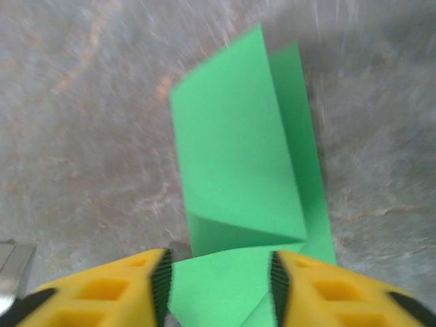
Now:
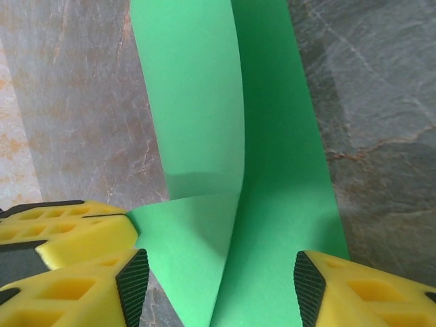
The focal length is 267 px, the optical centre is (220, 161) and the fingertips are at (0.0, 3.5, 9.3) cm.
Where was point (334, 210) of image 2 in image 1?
[331, 252]
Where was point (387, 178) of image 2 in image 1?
[368, 233]
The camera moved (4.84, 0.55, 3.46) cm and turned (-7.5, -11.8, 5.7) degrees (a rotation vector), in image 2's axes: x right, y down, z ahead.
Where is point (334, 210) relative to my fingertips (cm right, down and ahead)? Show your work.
Match in image 1: (331, 252)
Lens distortion: small
Without the rotation = (331, 252) rotated by (7.5, 11.8, -5.7) degrees = (405, 208)
Parallax in x = 405 − 334 = 71 px
Pixels from centre = 405 − 220 = 185 px
Depth = (focal length × move right − pixels from centre × move ahead) / parallax = (267 × 4.84 − 185 × 3.46) / 71 = (1292.28 − 640.1) / 71 = 652.18 / 71 = 9.2 cm
Right of the camera = (x − centre x) × depth / focal length = (334 − 220) × 9.2 / 267 = 3.9 cm
Down from the camera = (y − centre y) × depth / focal length = (210 − 161) × 9.2 / 267 = 1.7 cm
Offset = (right, down, depth) − fingertips = (3.9, 1.7, 9.2) − (0.0, 3.5, 9.3) = (3.9, -1.8, -0.1) cm
Is that point where the fingertips would close? maybe
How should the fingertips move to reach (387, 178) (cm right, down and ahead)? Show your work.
Match in image 1: (368, 233)
Lens distortion: small
Without the rotation = (368, 233) rotated by (7.5, 11.8, -5.7) degrees = (451, 185)
Parallax in x = 451 − 387 = 64 px
Pixels from centre = 451 − 220 = 231 px
Depth = (focal length × move right − pixels from centre × move ahead) / parallax = (267 × 4.84 − 231 × 3.46) / 64 = (1292.28 − 799.26) / 64 = 493.02 / 64 = 7.7 cm
Right of the camera = (x − centre x) × depth / focal length = (387 − 220) × 7.7 / 267 = 4.8 cm
Down from the camera = (y − centre y) × depth / focal length = (178 − 161) × 7.7 / 267 = 0.5 cm
Offset = (right, down, depth) − fingertips = (4.8, 0.5, 7.7) − (0.0, 3.5, 9.3) = (4.8, -3.0, -1.6) cm
Is that point where the fingertips would close? no
